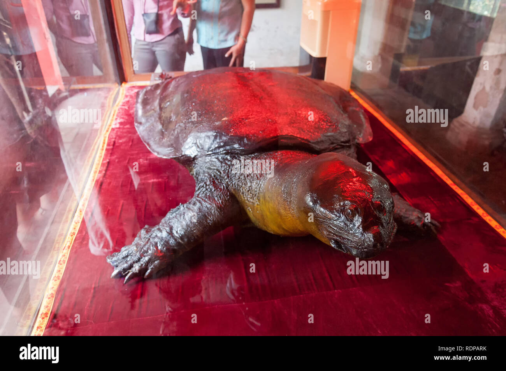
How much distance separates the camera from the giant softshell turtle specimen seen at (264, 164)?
5.4ft.
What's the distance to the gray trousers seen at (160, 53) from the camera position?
9.1ft.
